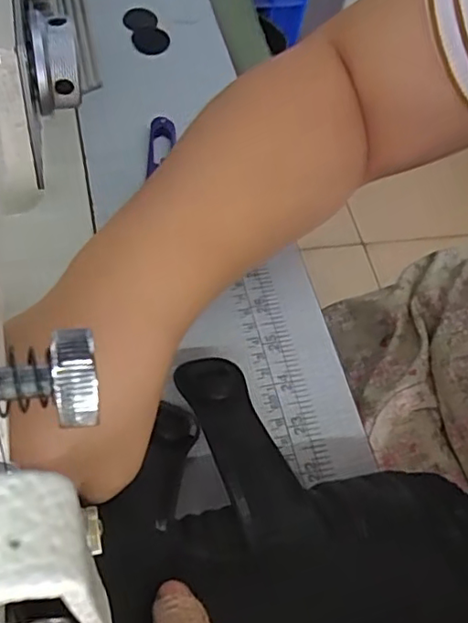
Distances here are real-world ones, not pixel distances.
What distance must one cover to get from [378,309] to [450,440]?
126mm

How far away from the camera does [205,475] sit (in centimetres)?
30.1

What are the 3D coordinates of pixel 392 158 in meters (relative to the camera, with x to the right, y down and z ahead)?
(0.080, -0.078, 0.322)

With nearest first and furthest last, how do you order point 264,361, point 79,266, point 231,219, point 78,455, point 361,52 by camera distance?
point 78,455, point 79,266, point 231,219, point 361,52, point 264,361

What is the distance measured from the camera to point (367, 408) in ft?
1.62

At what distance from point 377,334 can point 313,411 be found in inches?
9.31

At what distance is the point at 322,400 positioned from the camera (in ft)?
1.09

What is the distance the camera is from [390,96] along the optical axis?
30.6 cm

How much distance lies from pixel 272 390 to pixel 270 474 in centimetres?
6.9

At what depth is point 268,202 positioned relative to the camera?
27.1cm

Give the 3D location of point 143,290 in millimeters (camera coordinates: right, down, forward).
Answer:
(-34, -8, 220)

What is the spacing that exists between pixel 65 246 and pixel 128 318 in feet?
0.56

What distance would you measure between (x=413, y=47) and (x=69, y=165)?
0.712 ft

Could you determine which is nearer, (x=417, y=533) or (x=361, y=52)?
(x=417, y=533)

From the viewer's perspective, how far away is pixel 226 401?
0.956 ft

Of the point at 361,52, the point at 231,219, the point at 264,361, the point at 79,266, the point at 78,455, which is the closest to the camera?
the point at 78,455

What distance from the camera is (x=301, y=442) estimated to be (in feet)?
1.04

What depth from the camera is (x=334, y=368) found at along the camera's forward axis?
1.124 ft

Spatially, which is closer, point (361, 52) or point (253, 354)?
point (361, 52)

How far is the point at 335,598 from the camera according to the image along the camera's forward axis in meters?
0.22

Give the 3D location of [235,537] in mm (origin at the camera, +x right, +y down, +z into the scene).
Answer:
(0, 93, 240)

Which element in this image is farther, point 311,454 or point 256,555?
point 311,454

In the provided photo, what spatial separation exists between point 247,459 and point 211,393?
3.9 cm
